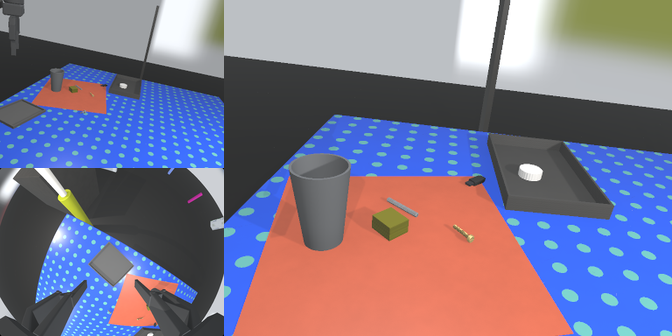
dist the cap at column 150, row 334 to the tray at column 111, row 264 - 64 cm
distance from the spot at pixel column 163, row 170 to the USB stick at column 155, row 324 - 289 cm
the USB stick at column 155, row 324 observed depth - 40 cm
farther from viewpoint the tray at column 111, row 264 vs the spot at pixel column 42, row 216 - the spot at pixel column 42, row 216
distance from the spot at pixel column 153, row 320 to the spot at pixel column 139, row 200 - 154 cm
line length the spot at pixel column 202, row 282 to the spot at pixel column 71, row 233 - 280 cm
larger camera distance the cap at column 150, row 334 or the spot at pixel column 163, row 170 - the spot at pixel column 163, row 170
